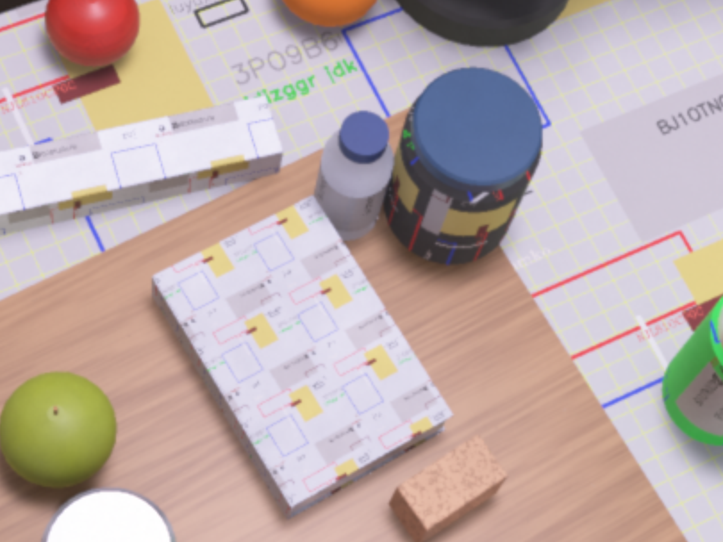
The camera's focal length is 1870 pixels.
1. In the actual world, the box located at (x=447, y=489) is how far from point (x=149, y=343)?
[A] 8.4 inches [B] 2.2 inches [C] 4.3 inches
A
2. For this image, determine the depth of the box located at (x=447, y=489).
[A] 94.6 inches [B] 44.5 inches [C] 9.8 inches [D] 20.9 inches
B
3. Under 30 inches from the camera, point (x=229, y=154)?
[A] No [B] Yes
A
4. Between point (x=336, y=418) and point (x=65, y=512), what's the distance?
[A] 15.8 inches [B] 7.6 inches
B
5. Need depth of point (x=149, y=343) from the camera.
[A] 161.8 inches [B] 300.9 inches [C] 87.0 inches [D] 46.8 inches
D
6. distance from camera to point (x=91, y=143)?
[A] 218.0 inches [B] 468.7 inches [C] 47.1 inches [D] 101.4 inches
C
